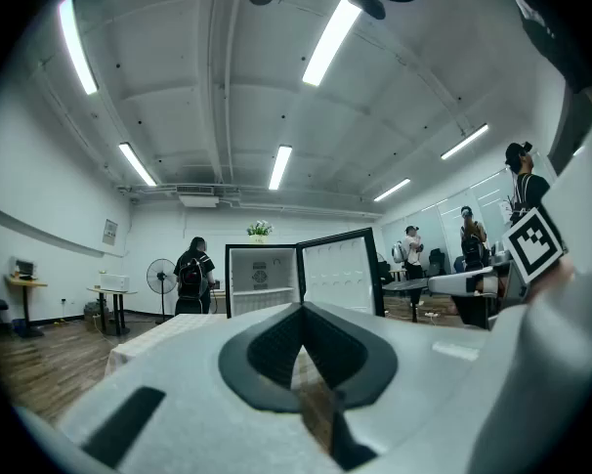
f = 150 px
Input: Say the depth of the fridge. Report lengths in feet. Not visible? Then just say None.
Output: 3.1 ft.
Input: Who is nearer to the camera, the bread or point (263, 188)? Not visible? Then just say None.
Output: None
